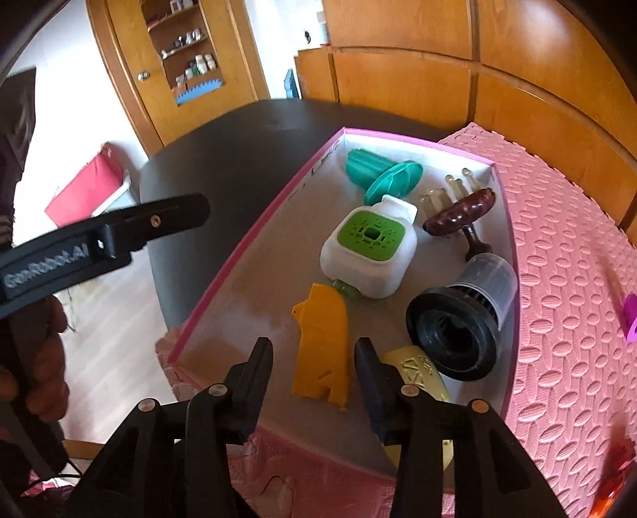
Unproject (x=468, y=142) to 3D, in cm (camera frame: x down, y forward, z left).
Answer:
(-20.8, 27.8, -23.9)

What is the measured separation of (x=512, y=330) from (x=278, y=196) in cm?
19.5

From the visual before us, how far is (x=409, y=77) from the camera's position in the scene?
363mm

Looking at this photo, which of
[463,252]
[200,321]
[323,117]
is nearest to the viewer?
[200,321]

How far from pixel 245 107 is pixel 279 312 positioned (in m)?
0.856

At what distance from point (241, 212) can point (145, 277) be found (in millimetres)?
1113

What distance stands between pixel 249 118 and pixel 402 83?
0.427 meters

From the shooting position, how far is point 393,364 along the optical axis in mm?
112

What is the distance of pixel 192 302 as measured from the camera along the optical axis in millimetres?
229

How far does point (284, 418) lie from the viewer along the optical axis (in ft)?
0.412

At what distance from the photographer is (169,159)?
53.4cm

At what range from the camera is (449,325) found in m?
0.113

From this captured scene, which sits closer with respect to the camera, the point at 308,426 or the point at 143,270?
the point at 308,426

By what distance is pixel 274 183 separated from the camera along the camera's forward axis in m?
0.318

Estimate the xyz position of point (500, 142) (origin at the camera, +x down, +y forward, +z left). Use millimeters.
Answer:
(-231, 278, -320)

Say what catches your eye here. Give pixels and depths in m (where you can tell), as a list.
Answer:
- pink-rimmed box [255, 235]: 0.176 m
- teal spool [378, 171]: 0.191 m
- brown hairbrush [462, 211]: 0.133 m
- pink foam mat [565, 279]

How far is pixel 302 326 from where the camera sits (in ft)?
0.428

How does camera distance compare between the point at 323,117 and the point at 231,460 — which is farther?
the point at 323,117
